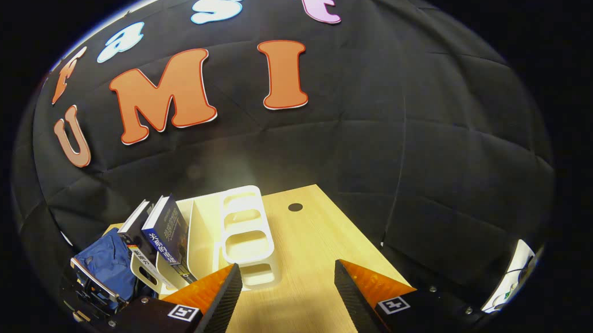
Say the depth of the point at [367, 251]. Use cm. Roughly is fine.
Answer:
44 centimetres
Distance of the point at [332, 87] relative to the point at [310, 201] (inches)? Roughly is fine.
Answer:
21 inches
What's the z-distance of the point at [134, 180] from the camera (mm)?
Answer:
513 millimetres
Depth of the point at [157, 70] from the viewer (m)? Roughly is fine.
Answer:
0.40 metres
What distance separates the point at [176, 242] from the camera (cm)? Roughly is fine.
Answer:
32 centimetres
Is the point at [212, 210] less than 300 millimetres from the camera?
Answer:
no
